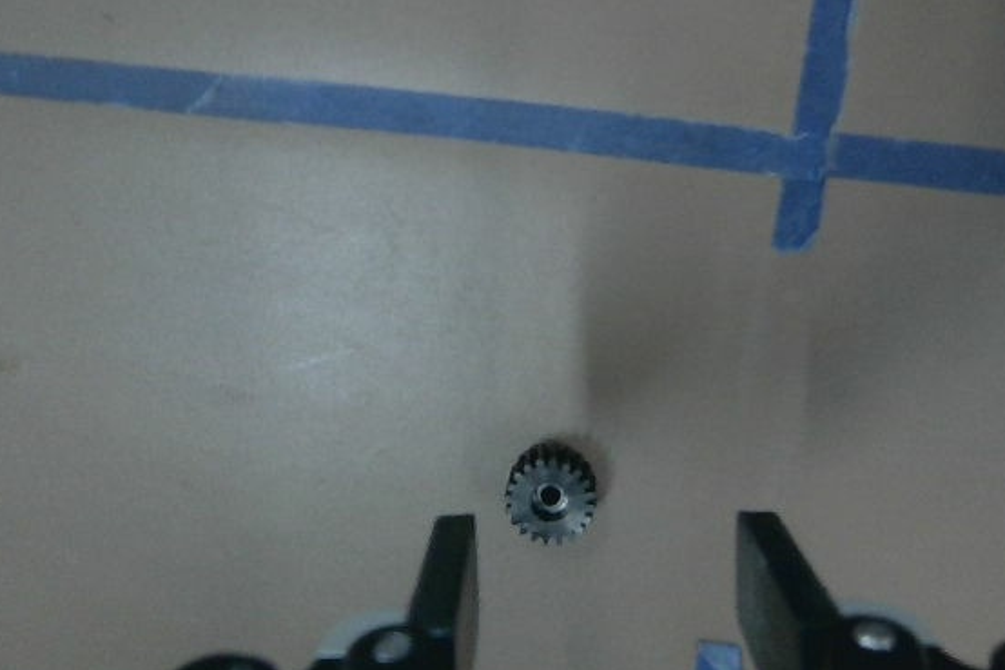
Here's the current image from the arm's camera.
- the bearing gear width: 22 mm.
